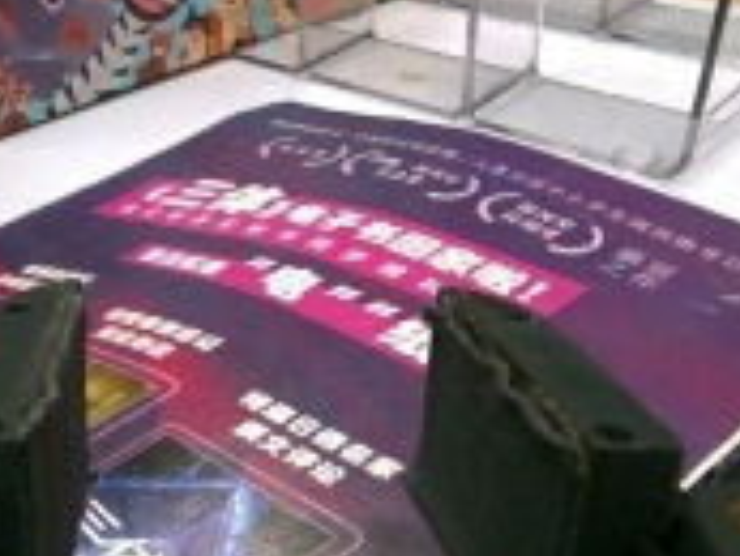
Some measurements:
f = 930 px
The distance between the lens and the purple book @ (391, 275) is 8.1 inches.
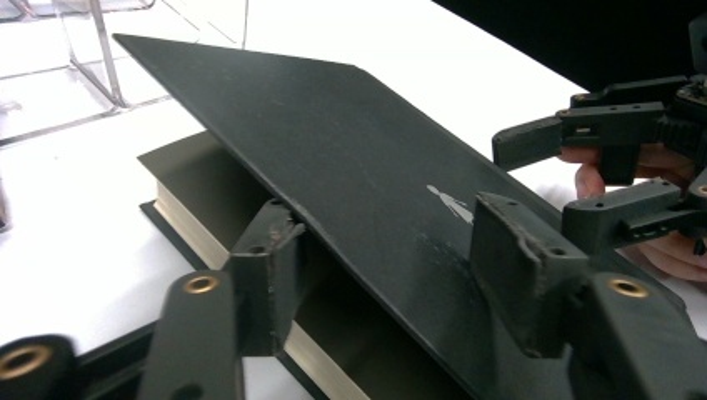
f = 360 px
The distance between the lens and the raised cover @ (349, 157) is 6.5 inches.
